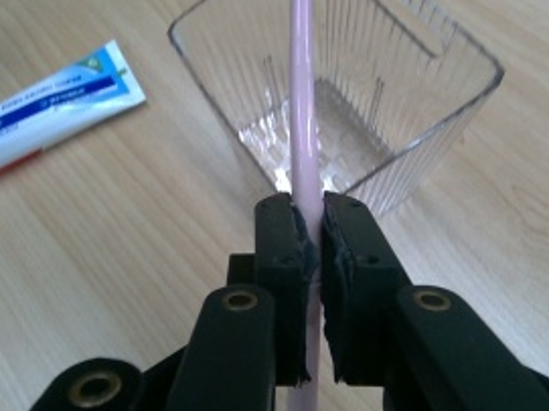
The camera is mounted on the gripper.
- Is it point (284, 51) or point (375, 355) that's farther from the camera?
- Point (284, 51) is farther.
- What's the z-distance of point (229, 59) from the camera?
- Depth: 0.228 metres.
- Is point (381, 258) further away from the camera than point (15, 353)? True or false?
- False
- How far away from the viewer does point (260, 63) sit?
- Roughly 0.245 metres.
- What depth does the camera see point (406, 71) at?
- I'd estimate 0.209 metres.
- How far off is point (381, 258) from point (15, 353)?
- My estimate is 0.269 metres.
